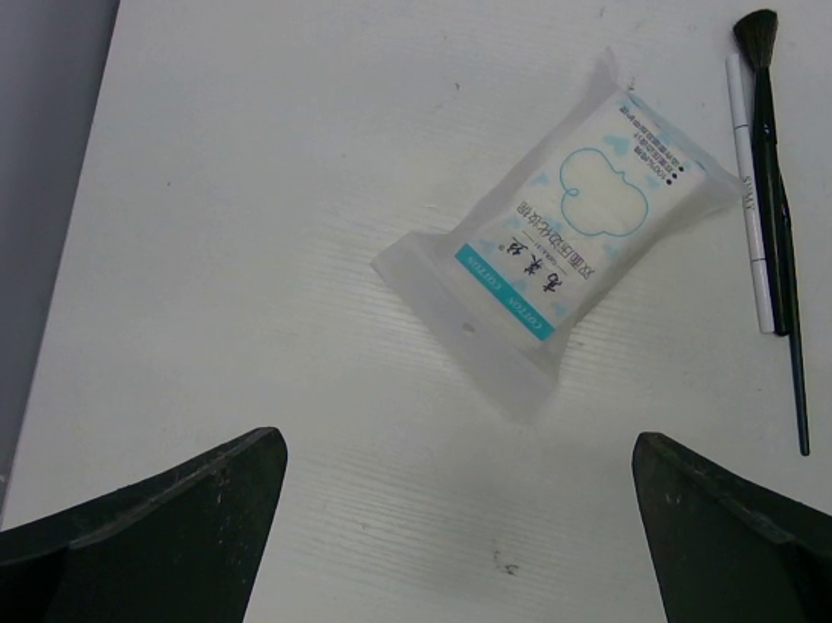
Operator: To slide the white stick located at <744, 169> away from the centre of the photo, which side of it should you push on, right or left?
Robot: left
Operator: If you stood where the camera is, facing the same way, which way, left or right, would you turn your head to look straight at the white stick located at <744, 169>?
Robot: right
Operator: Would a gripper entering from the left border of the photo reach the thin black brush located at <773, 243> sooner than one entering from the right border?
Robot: no
